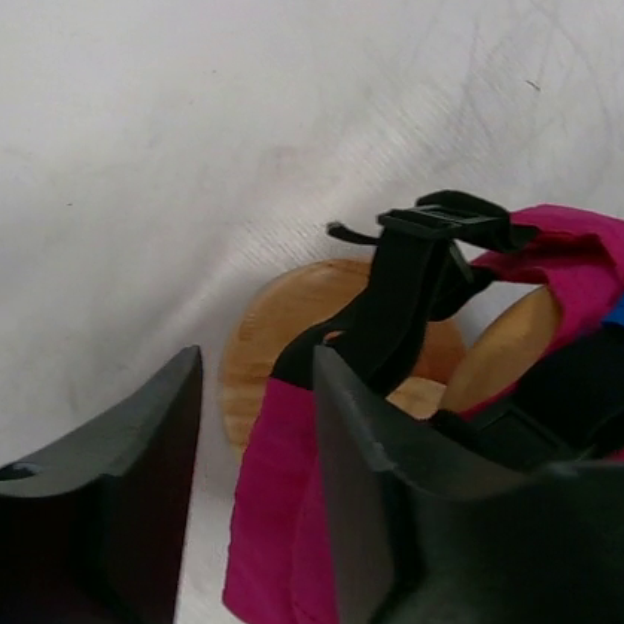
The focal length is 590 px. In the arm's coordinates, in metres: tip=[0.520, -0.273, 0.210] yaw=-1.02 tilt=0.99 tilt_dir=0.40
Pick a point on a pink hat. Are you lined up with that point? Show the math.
Pink hat: pixel (282, 559)
Going straight down, the gripper lands at: (188, 350)
Error right in the picture ≈ 0.013 m
Error up in the picture ≈ -0.061 m
Picture right, in the arm's axes = (cos(yaw), sin(yaw)) = (cos(-1.02), sin(-1.02)) = (0.523, -0.852)
Picture up, in the arm's axes = (-sin(yaw), cos(yaw)) = (0.852, 0.523)
Move = error right * picture right + error up * picture up = 0.013 * (0.523, -0.852) + (-0.061) * (0.852, 0.523) = (-0.045, -0.043) m
Target = tip + move = (0.520, -0.273) + (-0.045, -0.043) = (0.475, -0.316) m
Length of the move = sqrt((-0.045)^2 + (-0.043)^2) = 0.062 m
Lined up (within 0.02 m)? 0.062 >= 0.02, so no
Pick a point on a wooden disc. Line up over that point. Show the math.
Wooden disc: pixel (267, 325)
Going straight down, the gripper lands at: (188, 350)
Error right in the picture ≈ 0.041 m
Error up in the picture ≈ 0.013 m
Picture right, in the arm's axes = (cos(yaw), sin(yaw)) = (cos(-1.02), sin(-1.02)) = (0.523, -0.852)
Picture up, in the arm's axes = (-sin(yaw), cos(yaw)) = (0.852, 0.523)
Move = error right * picture right + error up * picture up = 0.041 * (0.523, -0.852) + 0.013 * (0.852, 0.523) = (0.033, -0.028) m
Target = tip + move = (0.520, -0.273) + (0.033, -0.028) = (0.553, -0.301) m
Length of the move = sqrt(0.033^2 + (-0.028)^2) = 0.043 m
Lined up before the move (within 0.02 m)? 0.043 >= 0.02, so no
